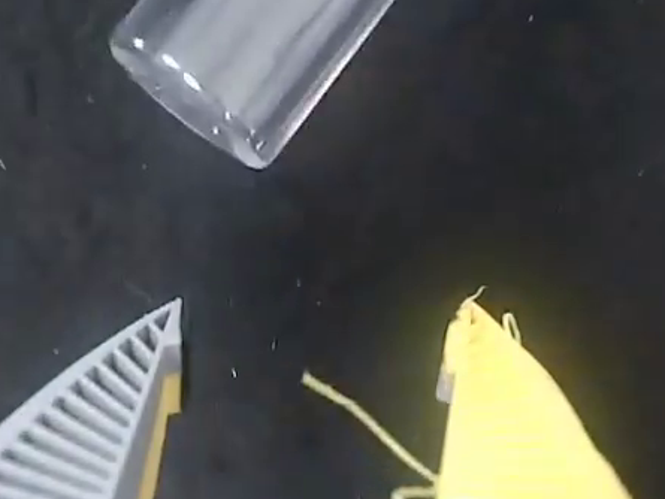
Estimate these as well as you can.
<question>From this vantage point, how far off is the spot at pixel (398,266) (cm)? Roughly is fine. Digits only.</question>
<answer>16</answer>
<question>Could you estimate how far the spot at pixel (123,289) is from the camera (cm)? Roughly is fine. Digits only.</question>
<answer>16</answer>
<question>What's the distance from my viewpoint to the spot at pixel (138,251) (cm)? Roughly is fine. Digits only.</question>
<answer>16</answer>
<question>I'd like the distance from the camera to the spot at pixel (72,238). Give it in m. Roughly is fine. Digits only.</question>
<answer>0.16</answer>
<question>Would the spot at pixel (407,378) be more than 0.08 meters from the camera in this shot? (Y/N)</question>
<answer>Y</answer>
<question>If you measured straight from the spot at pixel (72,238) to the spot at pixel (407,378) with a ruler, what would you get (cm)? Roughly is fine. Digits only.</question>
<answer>9</answer>
